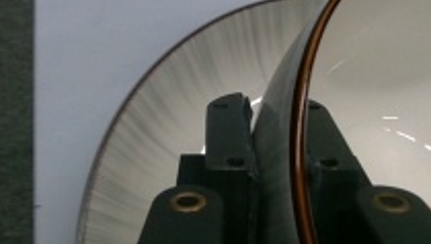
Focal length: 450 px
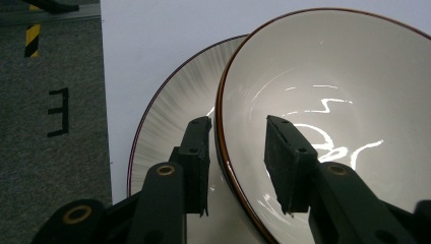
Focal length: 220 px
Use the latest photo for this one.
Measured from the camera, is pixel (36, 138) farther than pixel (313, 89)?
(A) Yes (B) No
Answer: (A)
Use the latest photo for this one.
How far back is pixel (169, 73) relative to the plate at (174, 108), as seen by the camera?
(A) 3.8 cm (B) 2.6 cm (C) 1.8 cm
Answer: (A)
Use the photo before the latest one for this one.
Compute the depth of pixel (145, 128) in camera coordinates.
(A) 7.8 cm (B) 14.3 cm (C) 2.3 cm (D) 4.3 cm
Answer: (B)
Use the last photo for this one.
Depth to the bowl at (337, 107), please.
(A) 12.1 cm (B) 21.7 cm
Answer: (A)
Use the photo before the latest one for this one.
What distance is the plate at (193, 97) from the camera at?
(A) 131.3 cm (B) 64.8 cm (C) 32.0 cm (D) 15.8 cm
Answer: (D)
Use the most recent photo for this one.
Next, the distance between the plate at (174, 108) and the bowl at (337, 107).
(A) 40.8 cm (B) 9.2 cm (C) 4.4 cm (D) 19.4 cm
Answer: (B)
